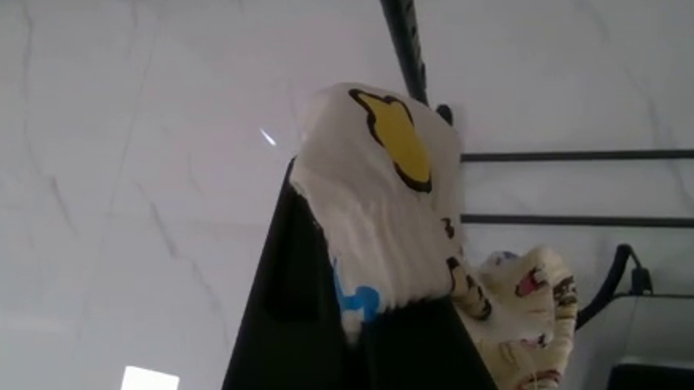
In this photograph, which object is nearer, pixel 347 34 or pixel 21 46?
pixel 347 34

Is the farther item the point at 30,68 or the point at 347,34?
the point at 30,68

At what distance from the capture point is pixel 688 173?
1100 millimetres

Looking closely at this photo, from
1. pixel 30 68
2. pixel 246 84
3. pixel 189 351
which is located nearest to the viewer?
pixel 189 351

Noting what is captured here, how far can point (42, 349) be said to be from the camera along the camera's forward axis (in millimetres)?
1289

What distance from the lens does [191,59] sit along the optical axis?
57.61 inches

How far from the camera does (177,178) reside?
1.361 metres

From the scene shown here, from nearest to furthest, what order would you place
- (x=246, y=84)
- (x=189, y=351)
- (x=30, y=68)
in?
(x=189, y=351)
(x=246, y=84)
(x=30, y=68)

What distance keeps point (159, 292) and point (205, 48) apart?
0.710 m

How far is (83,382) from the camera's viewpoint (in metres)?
1.239

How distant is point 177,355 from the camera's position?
1.213 meters

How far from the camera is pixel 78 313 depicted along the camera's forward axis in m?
1.300

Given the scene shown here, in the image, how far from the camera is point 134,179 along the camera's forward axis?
4.552ft

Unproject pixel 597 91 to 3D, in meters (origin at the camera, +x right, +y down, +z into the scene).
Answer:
(0.544, -0.229, 1.186)

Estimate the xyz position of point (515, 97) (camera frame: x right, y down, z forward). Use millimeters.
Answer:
(382, -225, 1224)

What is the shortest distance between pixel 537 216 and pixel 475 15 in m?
0.523

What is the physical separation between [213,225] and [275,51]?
51.2cm

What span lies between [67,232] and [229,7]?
2.656 ft

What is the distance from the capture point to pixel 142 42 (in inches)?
60.06

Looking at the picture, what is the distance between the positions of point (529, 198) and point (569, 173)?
9.7 centimetres

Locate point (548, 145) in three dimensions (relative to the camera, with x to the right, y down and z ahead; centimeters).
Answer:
(43.5, -11.0, 117.6)

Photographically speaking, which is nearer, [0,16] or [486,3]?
[486,3]

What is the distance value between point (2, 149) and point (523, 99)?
1536 mm
